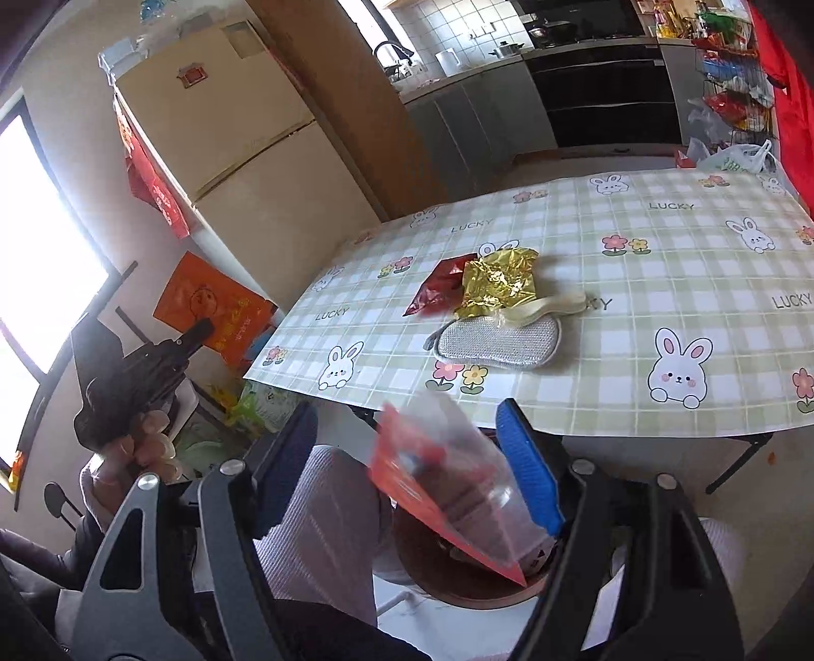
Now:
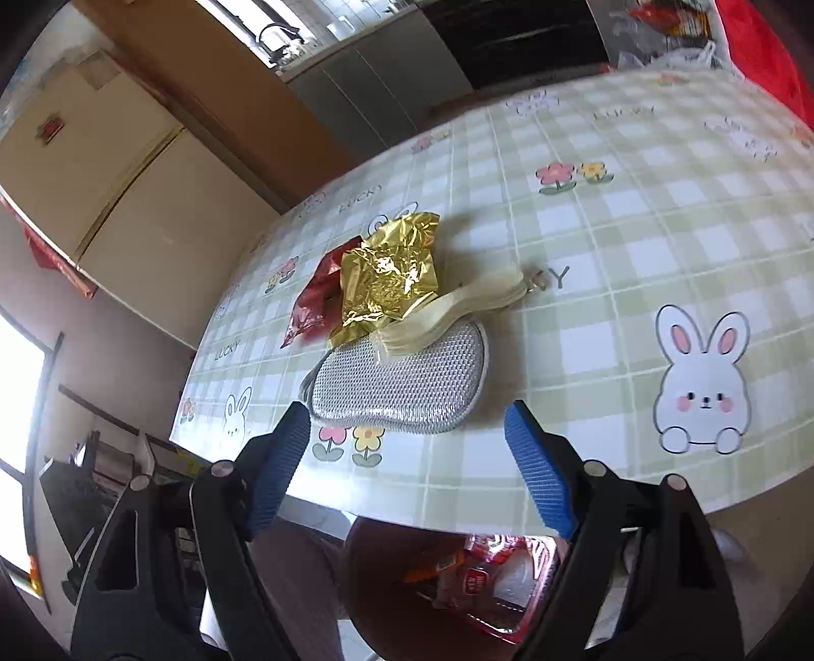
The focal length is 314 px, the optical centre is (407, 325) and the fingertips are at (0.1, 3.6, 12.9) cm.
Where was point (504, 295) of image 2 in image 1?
[574, 306]
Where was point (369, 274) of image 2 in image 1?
[483, 280]
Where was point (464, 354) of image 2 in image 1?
[547, 332]
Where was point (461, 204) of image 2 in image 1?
[550, 249]
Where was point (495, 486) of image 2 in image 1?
[557, 406]
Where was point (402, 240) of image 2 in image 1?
[511, 263]
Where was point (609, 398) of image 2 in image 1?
[624, 369]
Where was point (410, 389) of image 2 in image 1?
[513, 347]
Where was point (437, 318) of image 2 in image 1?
[534, 310]
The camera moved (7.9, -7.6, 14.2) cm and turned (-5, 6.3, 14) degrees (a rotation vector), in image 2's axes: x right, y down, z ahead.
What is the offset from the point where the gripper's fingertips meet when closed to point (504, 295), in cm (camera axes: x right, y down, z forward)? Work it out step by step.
In image 1: (574, 306)
Lens distortion: too large to triangulate
Estimated depth ≈ 21.7 cm
Right of the camera ≈ 7.0 cm
Down from the camera ≈ -2.2 cm
From the fingertips = (right, down, depth) − fingertips = (7.0, -2.2, 21.7) − (0.1, 3.6, 12.9) = (6.9, -5.8, 8.8) cm
Between the fingers? no
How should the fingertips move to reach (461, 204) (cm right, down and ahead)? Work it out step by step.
In image 1: (550, 249)
Lens distortion: too large to triangulate
Estimated depth ≈ 32.4 cm
Right of the camera ≈ 5.9 cm
Down from the camera ≈ -13.4 cm
From the fingertips = (right, down, depth) − fingertips = (5.9, -13.4, 32.4) − (0.1, 3.6, 12.9) = (5.8, -17.0, 19.5) cm
Between the fingers? no
